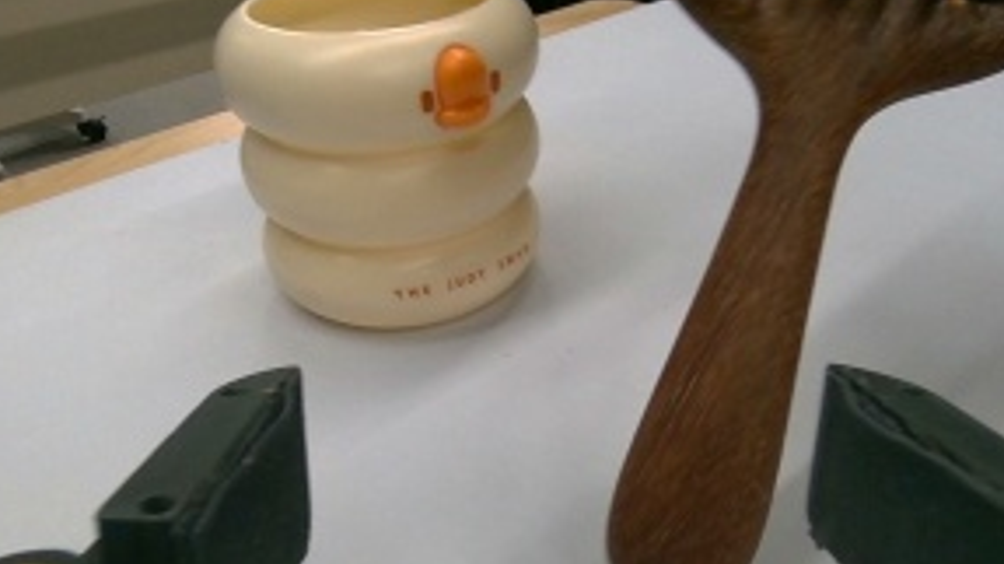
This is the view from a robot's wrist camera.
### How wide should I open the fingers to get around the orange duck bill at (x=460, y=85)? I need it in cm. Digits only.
1.7

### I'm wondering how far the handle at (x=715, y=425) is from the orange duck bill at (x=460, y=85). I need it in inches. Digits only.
4.8

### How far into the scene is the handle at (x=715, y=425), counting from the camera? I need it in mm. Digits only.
138

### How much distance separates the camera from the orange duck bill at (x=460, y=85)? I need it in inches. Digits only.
8.2

